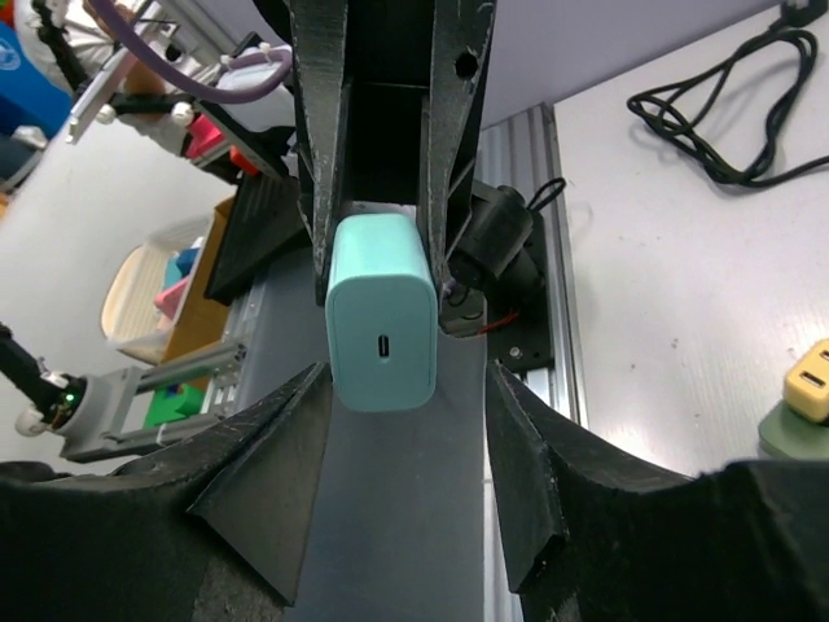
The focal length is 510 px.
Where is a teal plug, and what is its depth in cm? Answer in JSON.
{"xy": [381, 303], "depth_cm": 13.0}
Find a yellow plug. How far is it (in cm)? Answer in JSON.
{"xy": [807, 381], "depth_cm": 31.3}
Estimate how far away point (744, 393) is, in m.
0.40
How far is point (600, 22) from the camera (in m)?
0.60
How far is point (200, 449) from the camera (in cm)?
8.2
